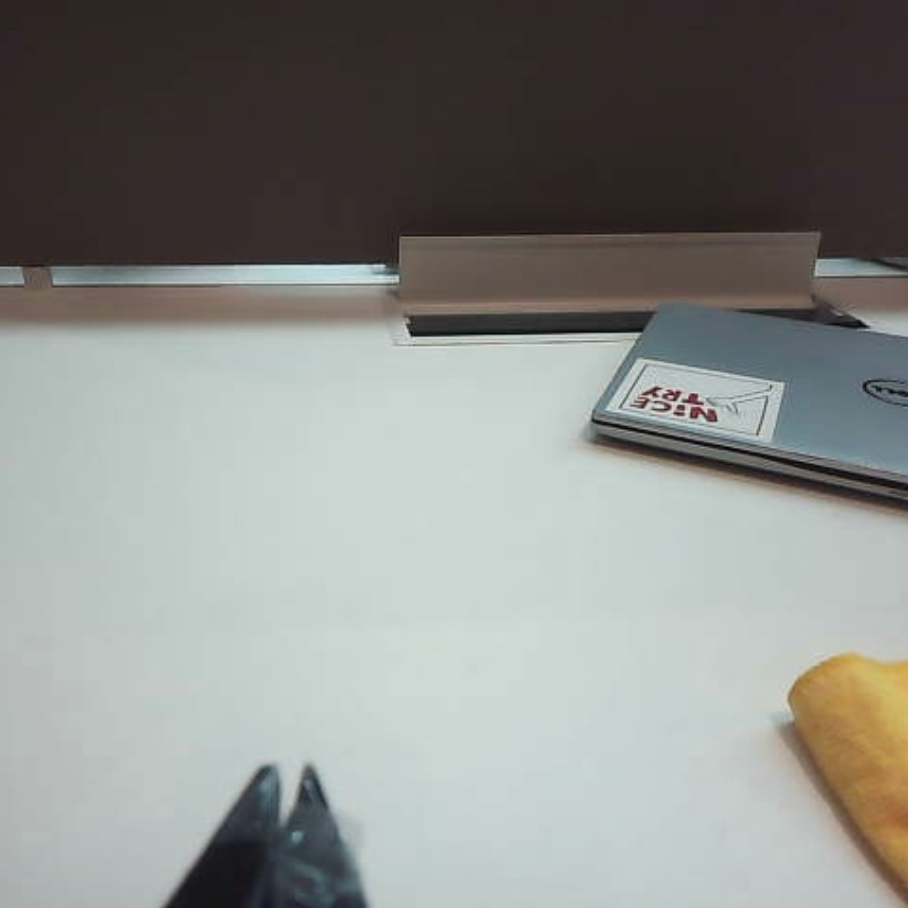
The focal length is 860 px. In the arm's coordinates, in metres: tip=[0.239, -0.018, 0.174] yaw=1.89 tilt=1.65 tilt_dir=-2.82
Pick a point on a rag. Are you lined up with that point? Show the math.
Rag: at (897, 757)
Going straight down, the gripper lands: below the picture
Gap right in the picture ≈ 0.175 m
Gap up in the picture ≈ 0.141 m
Picture right, in the arm's axes = (cos(yaw), sin(yaw)) = (cos(1.89), sin(1.89)) = (-0.314, 0.949)
Picture up, in the arm's axes = (-sin(yaw), cos(yaw)) = (-0.949, -0.314)
Move = gap right · picture right + gap up · picture up = 0.175 · (-0.314, 0.949) + 0.141 · (-0.949, -0.314) = (-0.189, 0.122) m
New position = tip + move = (0.239, -0.018) + (-0.189, 0.122) = (0.050, 0.104) m
Length of the move = √((-0.189)² + 0.122²) = 0.225 m
Lined up (within 0.02 m)? 0.225 ≥ 0.02, so no
